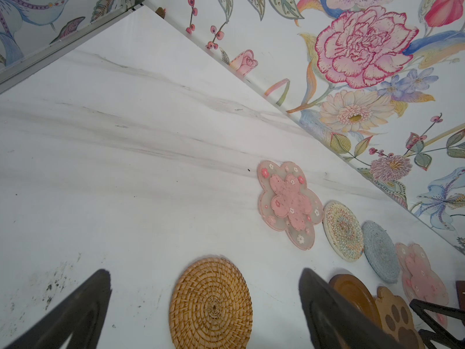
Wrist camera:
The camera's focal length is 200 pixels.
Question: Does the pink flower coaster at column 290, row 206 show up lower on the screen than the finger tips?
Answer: no

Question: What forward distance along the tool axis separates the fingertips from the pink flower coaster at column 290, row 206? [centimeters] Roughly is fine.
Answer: 22

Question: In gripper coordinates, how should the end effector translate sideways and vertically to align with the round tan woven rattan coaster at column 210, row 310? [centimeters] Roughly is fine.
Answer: right 1, down 15

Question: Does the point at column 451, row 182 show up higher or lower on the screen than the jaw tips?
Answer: higher

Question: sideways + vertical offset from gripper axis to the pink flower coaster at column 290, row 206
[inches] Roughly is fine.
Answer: right 6, down 5

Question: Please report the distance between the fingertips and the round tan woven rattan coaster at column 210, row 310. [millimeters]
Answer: 170

